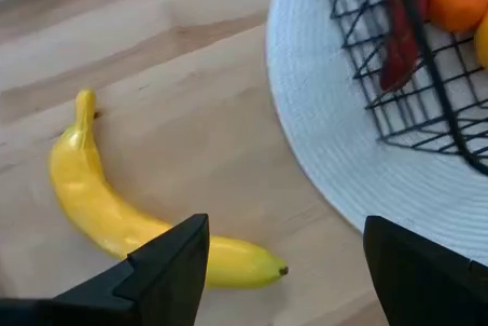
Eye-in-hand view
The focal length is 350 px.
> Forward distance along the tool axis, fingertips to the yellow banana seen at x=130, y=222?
Approximately 10.5 centimetres.
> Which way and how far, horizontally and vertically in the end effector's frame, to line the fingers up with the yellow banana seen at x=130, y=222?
It's 9.6 centimetres left and 5.3 centimetres down.
